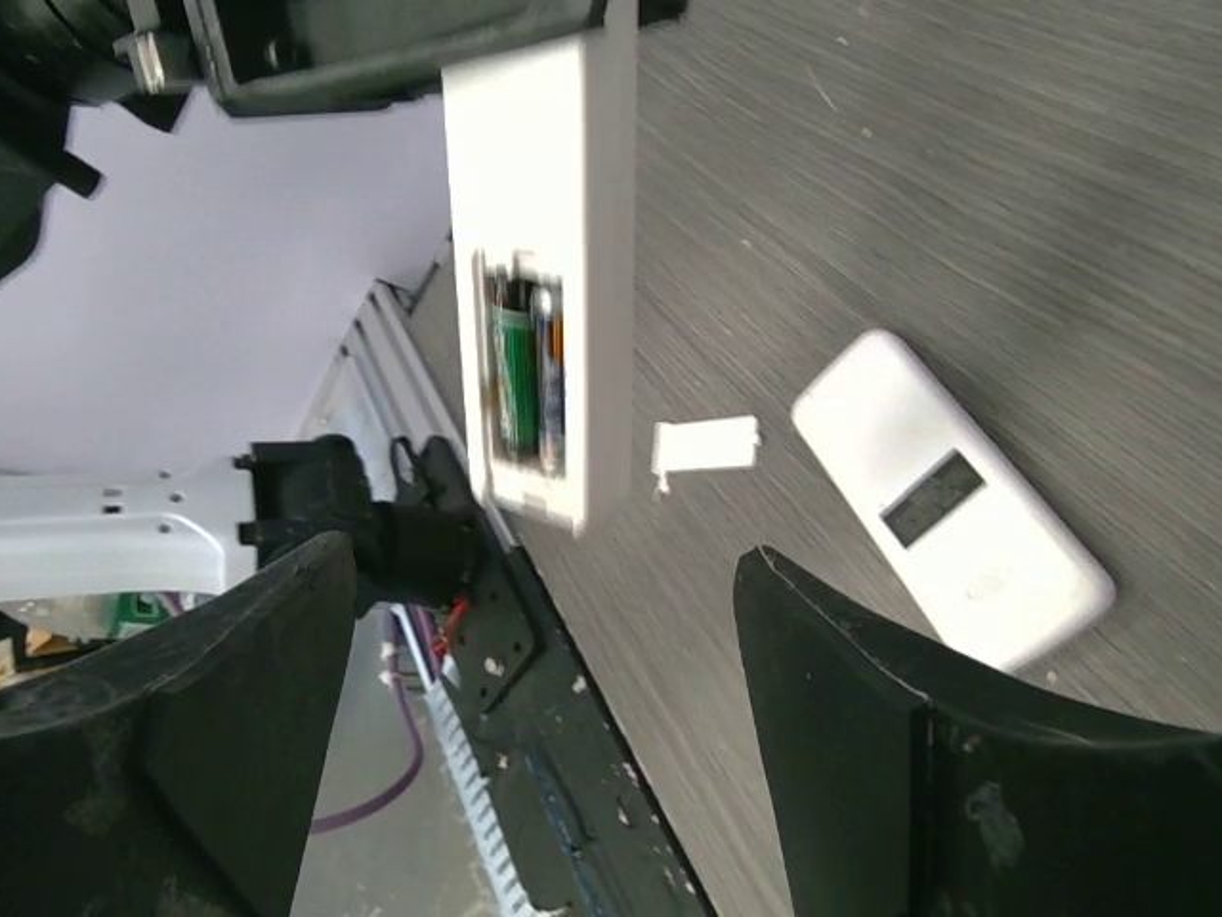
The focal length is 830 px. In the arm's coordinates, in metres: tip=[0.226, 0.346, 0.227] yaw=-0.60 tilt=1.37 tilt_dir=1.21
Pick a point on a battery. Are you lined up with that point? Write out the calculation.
Battery: pixel (547, 295)
Spot straight below the gripper: (1025, 664)
Offset right in the image ~ 0.005 m, after correcting for the viewing angle (in raw pixels, the point is left of the landing spot)
Offset up in the image ~ 0.051 m
Image right, in the arm's axes = (cos(yaw), sin(yaw)) = (cos(-0.60), sin(-0.60)) = (0.825, -0.565)
Image up, in the arm's axes = (-sin(yaw), cos(yaw)) = (0.565, 0.825)
Move = offset right * image right + offset up * image up = 0.005 * (0.825, -0.565) + 0.051 * (0.565, 0.825) = (0.033, 0.039) m
New position = tip + move = (0.226, 0.346) + (0.033, 0.039) = (0.259, 0.385) m
Length of the move = sqrt(0.033**2 + 0.039**2) = 0.051 m
Lined up (within 0.02 m)? 0.051 >= 0.02, so no
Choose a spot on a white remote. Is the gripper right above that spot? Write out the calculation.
White remote: pixel (1009, 583)
Spot straight below the gripper: (1025, 664)
Offset right in the image ~ 0.006 m
Offset up in the image ~ 0.023 m
Image right, in the arm's axes = (cos(yaw), sin(yaw)) = (cos(-0.60), sin(-0.60)) = (0.825, -0.565)
Image up, in the arm's axes = (-sin(yaw), cos(yaw)) = (0.565, 0.825)
Move = offset right * image right + offset up * image up = 0.006 * (0.825, -0.565) + 0.023 * (0.565, 0.825) = (0.018, 0.016) m
New position = tip + move = (0.226, 0.346) + (0.018, 0.016) = (0.244, 0.362) m
Length of the move = sqrt(0.018**2 + 0.016**2) = 0.024 m
Lined up (within 0.02 m)? 0.024 >= 0.02, so no
